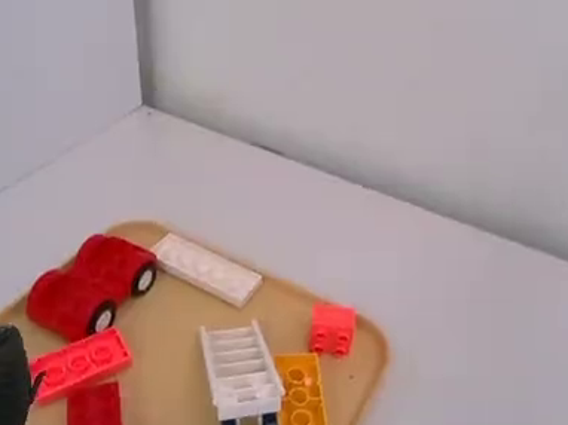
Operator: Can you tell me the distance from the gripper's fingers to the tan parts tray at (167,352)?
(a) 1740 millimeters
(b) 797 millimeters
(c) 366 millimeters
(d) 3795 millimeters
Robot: c
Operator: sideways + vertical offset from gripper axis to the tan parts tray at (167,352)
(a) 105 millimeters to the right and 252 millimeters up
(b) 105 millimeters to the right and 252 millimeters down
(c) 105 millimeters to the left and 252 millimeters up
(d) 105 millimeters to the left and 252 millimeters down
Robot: d
